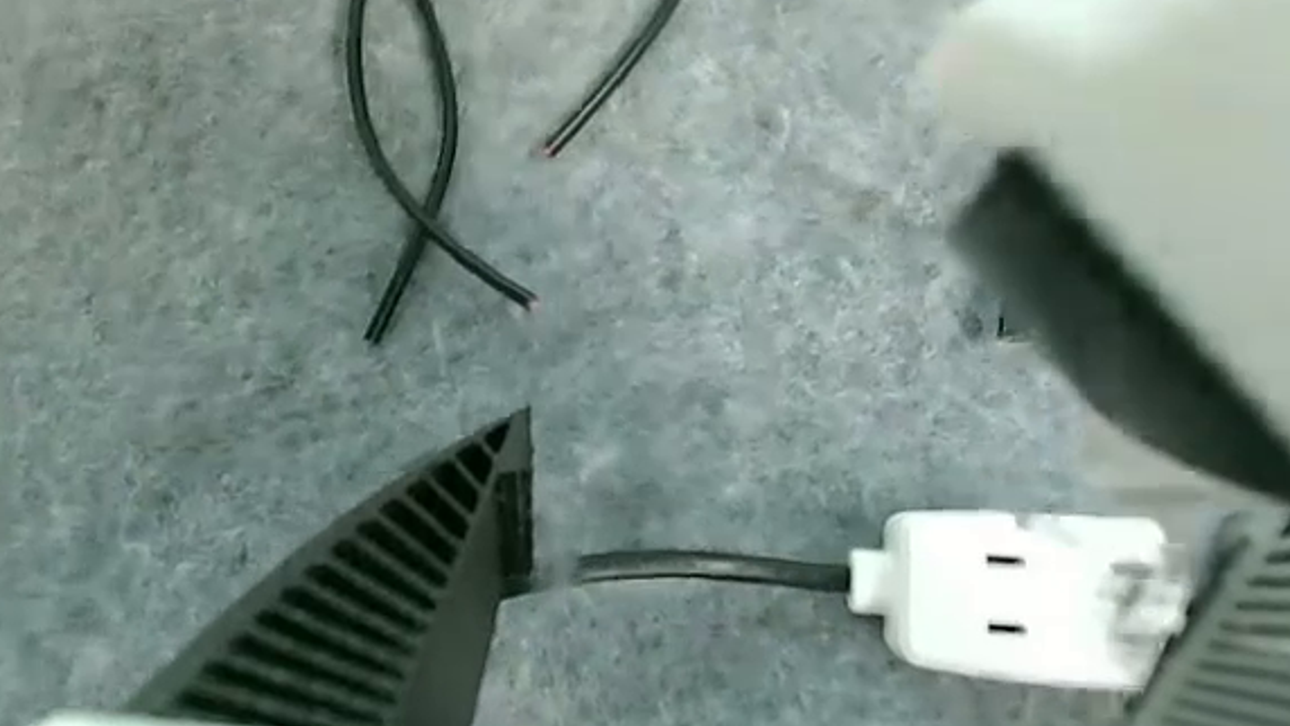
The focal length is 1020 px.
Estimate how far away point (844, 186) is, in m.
0.221
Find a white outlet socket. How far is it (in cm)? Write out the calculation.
Pixel: (1011, 594)
Edge pixels: (1014, 681), (1021, 516)
Span in the image = √((1021 − 1014)² + (681 − 516)²) = 165 px
Real span ≈ 2.8 cm
Distance from the camera = focal length × real span / span in the image = 1020 × 2.8 / 165 = 17.3 cm
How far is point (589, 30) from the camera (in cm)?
24.3
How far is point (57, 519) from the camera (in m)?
0.233
